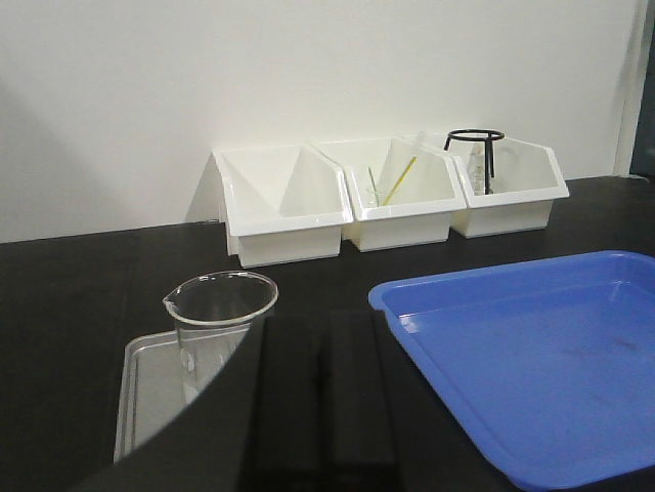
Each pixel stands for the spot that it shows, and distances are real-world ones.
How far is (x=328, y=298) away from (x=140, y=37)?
462 mm

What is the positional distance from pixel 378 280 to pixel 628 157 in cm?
69.5

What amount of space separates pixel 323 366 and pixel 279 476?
0.027 m

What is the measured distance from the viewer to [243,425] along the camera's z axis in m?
0.076

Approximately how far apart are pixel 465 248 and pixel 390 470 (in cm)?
64.0

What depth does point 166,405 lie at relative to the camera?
0.394 meters

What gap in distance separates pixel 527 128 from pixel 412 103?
239 mm

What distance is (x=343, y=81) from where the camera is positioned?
81.4 cm

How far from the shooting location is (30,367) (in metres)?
0.456

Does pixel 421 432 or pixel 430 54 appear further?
pixel 430 54

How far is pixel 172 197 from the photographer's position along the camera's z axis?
80.0 centimetres

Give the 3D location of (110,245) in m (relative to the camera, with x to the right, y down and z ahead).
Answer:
(-0.297, 0.030, 0.727)

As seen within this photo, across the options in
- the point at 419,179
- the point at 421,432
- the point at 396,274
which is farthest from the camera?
the point at 419,179

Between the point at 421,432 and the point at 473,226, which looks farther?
the point at 473,226

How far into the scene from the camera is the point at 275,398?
0.087m

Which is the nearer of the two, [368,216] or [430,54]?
[368,216]

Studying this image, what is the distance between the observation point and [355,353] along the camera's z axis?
4.02 inches

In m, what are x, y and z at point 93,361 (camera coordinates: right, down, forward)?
(-0.203, 0.124, 0.462)

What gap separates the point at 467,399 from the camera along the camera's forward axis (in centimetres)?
39.3

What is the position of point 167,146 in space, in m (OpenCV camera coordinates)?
(-0.228, -0.120, 0.773)

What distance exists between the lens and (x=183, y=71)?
2.447 ft

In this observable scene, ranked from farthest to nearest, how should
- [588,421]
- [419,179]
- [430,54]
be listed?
[430,54], [419,179], [588,421]

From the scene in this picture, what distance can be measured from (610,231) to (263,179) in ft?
1.704
